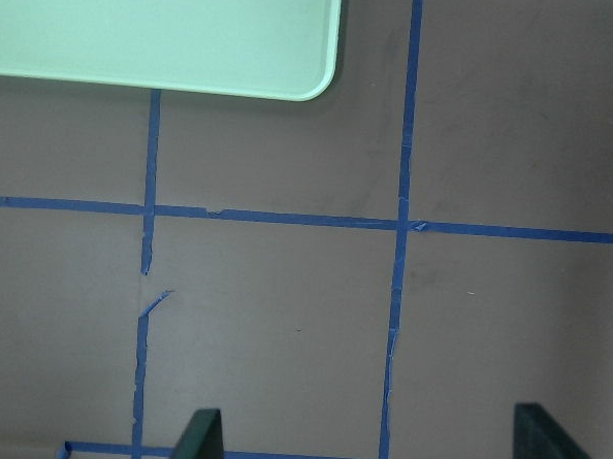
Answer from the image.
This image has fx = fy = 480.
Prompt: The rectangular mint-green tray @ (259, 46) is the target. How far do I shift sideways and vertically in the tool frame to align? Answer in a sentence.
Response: Aligning the claw with the rectangular mint-green tray @ (259, 46) in the end effector's frame takes 0.081 meters to the left and 0.213 meters up.

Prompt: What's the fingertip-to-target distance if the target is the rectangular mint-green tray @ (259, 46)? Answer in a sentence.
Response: The Euclidean distance from the gripper fingertips to the rectangular mint-green tray @ (259, 46) is 0.388 meters.

